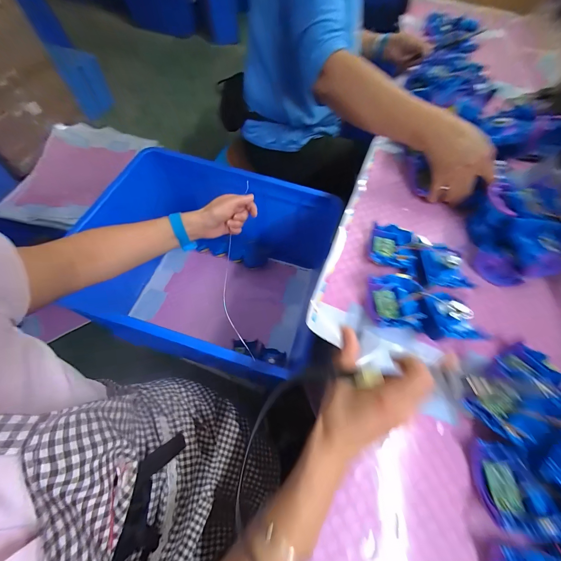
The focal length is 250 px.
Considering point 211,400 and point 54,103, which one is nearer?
point 211,400

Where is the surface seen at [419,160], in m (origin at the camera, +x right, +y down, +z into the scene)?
(0.294, -0.254, 0.528)

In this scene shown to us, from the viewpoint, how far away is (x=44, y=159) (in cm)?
116.5

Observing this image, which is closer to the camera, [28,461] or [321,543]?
[28,461]

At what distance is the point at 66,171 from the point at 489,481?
5.651ft

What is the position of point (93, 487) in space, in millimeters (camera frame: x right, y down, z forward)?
(-152, 168, 203)

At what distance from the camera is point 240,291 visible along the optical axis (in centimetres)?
91.5

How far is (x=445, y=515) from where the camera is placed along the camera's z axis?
0.298 m

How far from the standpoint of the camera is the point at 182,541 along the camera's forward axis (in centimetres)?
38.3

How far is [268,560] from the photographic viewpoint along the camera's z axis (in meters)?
0.209

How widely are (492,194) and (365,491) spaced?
0.516 m

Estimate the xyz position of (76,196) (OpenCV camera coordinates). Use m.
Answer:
(-0.985, -0.408, 1.208)

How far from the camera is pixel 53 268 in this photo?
348 mm

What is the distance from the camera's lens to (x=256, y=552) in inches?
8.50

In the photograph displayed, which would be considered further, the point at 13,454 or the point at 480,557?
the point at 480,557

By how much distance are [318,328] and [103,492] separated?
0.934 ft

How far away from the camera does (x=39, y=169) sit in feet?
3.837

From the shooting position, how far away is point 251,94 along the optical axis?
0.831 m

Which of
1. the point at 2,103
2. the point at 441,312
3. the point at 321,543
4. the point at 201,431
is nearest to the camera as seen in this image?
the point at 321,543

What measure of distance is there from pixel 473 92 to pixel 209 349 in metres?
0.802

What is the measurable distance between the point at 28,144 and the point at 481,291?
1760mm

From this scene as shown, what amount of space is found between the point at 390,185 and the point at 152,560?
2.363ft

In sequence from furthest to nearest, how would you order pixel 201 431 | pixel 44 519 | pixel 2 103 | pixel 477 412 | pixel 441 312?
pixel 2 103, pixel 201 431, pixel 441 312, pixel 477 412, pixel 44 519
